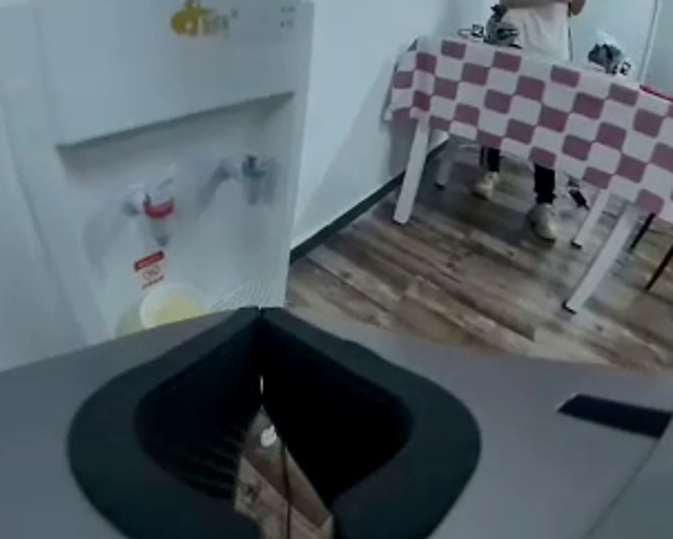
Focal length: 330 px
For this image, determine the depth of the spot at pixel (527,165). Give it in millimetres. 2032 mm.
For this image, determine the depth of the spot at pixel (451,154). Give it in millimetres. 1678 mm.
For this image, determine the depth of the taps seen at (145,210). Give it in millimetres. 233 mm.
